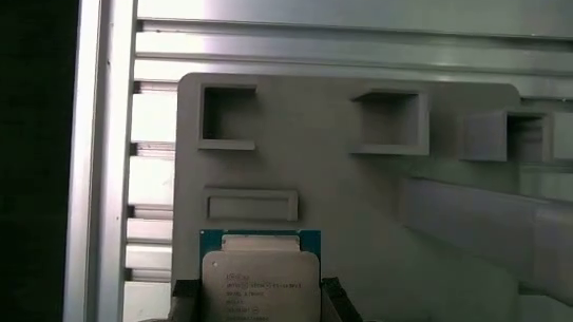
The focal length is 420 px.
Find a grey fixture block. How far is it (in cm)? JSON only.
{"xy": [226, 204], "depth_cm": 25.1}
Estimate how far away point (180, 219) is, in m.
0.26
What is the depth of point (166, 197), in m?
0.27
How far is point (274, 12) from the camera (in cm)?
27.2
